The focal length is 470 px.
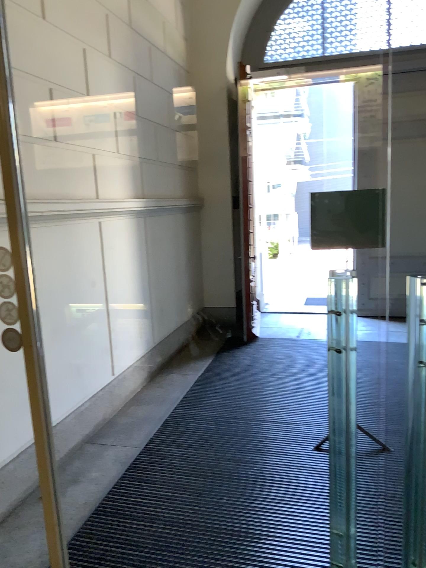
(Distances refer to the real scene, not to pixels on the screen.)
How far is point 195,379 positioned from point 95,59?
3.05 metres

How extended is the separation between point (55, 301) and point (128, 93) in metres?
2.15

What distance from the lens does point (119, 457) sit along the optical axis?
3344 mm

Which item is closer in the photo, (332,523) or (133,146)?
(332,523)

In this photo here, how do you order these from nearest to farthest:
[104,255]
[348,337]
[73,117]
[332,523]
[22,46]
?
[348,337] < [332,523] < [22,46] < [73,117] < [104,255]

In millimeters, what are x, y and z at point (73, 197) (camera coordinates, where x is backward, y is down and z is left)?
(-3531, -601, 1039)

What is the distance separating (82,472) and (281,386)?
2067 mm

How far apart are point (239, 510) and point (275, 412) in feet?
4.26

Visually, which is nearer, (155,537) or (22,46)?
(155,537)

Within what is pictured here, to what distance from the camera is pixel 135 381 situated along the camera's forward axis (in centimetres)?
447

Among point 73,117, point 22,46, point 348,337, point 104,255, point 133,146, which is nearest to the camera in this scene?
point 348,337

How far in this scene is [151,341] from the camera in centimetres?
484

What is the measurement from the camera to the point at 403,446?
3230 mm

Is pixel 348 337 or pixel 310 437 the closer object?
pixel 348 337

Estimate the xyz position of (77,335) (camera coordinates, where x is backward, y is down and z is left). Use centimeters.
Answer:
(-360, 44, 103)

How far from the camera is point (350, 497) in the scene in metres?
2.31

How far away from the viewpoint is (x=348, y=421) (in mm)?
1610

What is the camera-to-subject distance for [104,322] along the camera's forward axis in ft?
13.1

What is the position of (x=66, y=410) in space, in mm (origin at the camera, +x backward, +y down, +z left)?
(-3506, 987, 1081)

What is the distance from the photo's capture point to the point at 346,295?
1491 mm

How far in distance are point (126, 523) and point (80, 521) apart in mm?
262

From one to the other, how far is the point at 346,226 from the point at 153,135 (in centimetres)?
242

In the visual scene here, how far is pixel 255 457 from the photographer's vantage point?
10.8ft
